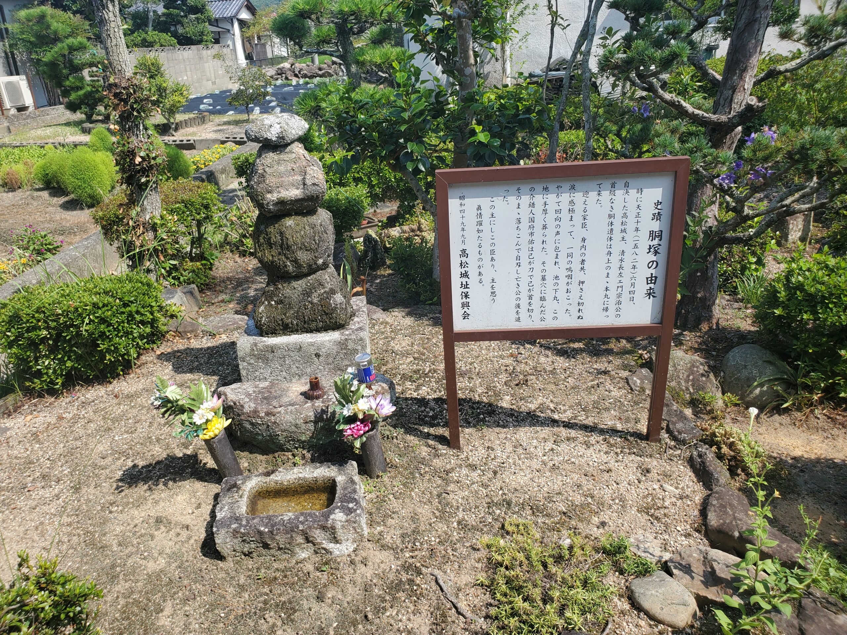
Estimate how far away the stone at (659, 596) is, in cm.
164.2
